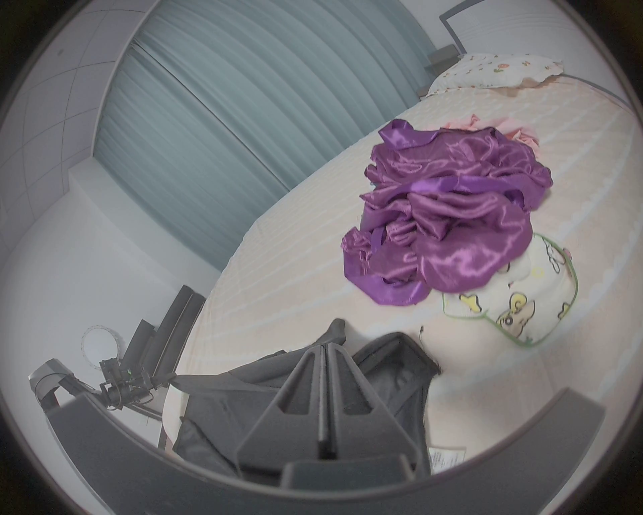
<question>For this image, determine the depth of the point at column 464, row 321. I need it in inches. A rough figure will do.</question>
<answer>It's 5 inches away.</answer>
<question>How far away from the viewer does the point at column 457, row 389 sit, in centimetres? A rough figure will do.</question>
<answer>Approximately 10 centimetres.</answer>
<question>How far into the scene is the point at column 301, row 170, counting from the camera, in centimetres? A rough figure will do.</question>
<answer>136 centimetres, roughly.</answer>
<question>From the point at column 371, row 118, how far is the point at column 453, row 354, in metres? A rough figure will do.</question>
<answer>It's about 1.50 metres.</answer>
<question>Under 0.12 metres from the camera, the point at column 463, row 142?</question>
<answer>no</answer>
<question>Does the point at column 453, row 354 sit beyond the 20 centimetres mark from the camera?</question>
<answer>no</answer>
